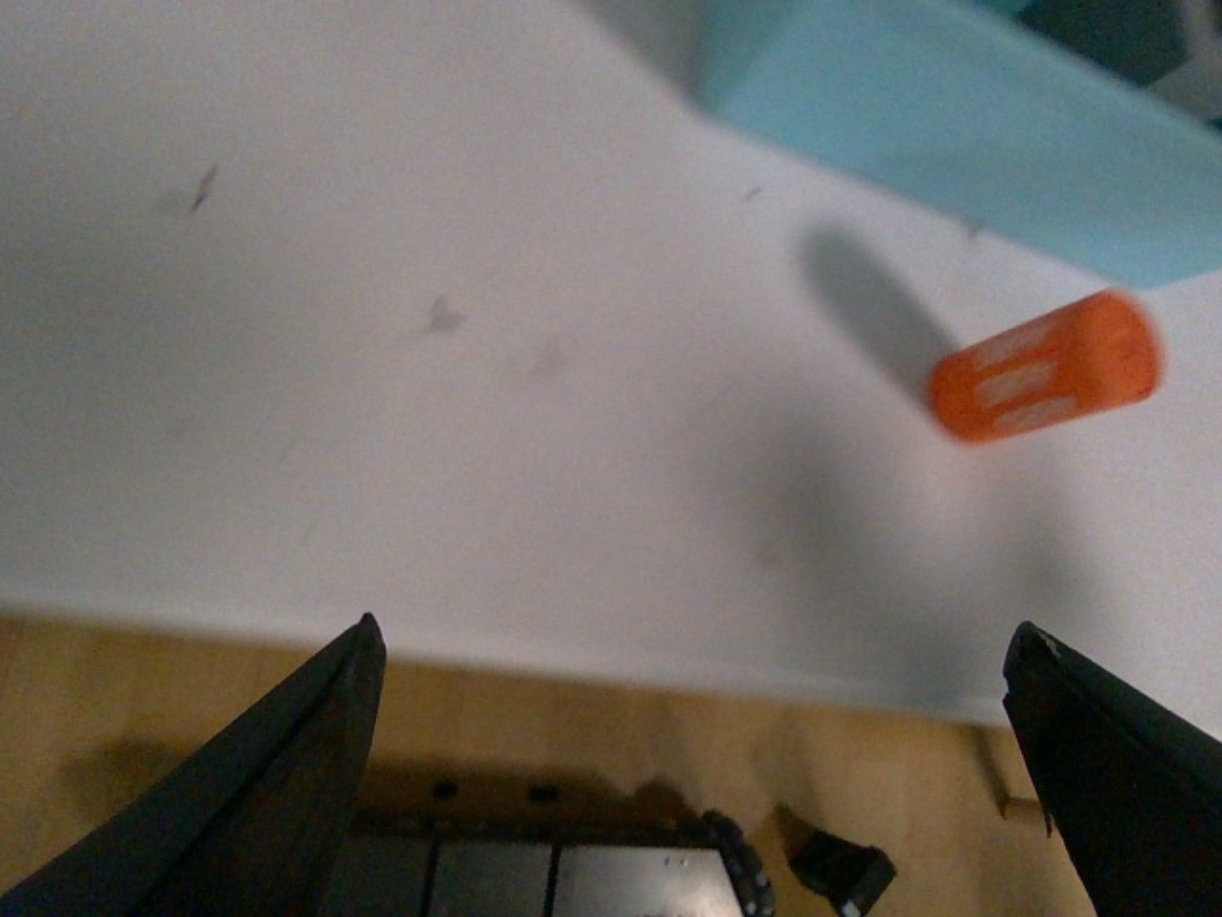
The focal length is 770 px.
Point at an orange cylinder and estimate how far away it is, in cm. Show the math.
Location: (1089, 358)
Edges: (1024, 323), (1064, 420)
Apparent size = √((1064 - 1024)² + (420 - 323)²) = 105 px
Physical size ≈ 4.3 cm
Distance = focal length · physical size / apparent size = 770 · 4.3 / 105 = 31.5 cm
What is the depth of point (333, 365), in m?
0.27
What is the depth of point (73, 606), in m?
0.22
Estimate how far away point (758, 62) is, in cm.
28.0
